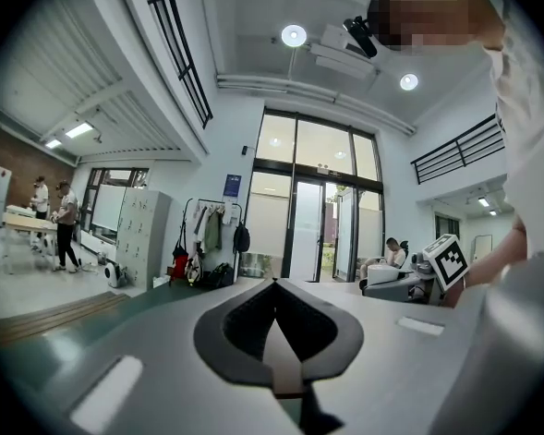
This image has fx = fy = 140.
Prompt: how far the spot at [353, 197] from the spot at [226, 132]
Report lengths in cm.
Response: They're about 323.0 centimeters apart.

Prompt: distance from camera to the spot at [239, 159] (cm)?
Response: Roughly 263.3 centimeters from the viewpoint.

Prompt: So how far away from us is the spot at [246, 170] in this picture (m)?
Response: 2.619 meters.

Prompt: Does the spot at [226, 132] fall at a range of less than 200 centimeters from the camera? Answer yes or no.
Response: no

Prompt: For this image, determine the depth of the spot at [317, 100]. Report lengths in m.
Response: 2.895 meters from the camera.

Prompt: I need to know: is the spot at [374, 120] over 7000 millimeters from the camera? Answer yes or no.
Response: no

